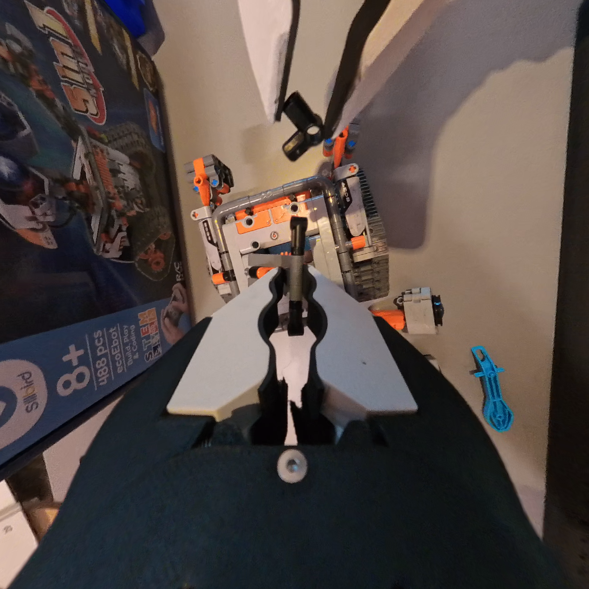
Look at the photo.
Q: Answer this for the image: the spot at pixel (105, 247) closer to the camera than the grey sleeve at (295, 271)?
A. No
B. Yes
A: A.
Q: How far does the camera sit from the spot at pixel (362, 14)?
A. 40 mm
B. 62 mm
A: B.
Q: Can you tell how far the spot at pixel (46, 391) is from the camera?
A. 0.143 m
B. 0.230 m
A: A.
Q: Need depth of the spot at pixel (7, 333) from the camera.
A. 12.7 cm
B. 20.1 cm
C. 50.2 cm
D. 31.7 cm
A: A.
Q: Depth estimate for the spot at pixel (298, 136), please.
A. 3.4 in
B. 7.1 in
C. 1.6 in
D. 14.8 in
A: A.
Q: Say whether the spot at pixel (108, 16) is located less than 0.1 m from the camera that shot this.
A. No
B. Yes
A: A.
